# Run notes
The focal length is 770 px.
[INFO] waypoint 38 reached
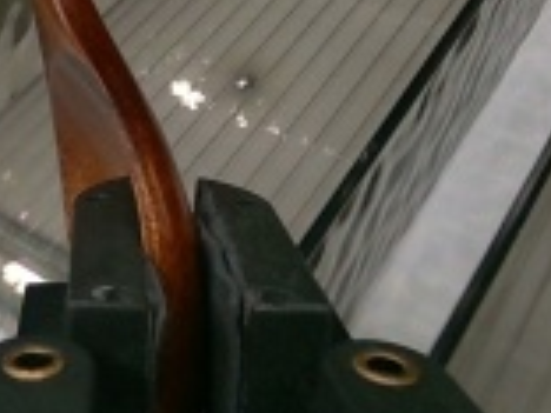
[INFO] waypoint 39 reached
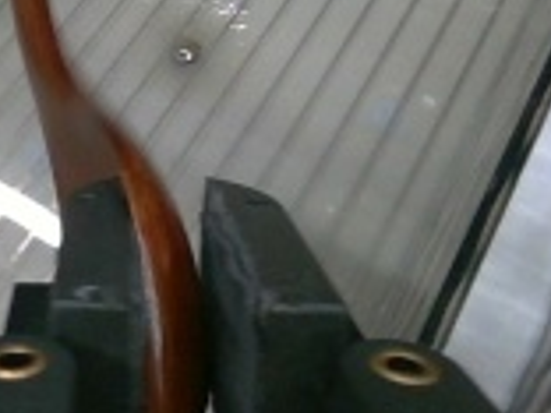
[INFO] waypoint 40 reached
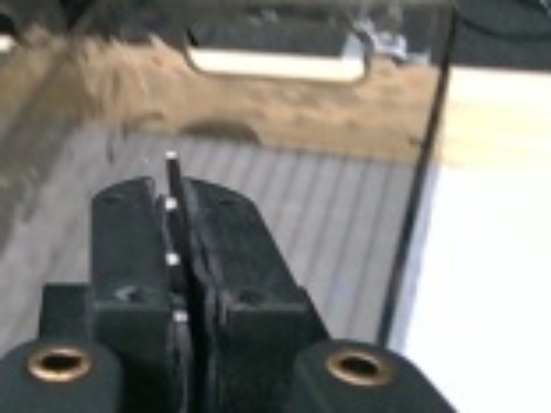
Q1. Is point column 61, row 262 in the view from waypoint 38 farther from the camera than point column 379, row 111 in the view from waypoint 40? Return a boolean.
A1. False

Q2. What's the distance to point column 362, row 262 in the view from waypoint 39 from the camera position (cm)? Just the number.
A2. 18.9

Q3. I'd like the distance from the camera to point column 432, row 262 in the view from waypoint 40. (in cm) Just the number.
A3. 33.0

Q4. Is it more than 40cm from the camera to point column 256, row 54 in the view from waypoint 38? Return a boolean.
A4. False

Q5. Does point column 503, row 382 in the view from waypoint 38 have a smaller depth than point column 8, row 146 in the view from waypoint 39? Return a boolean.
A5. False

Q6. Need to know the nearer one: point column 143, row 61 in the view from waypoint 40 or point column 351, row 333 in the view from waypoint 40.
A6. point column 351, row 333 in the view from waypoint 40

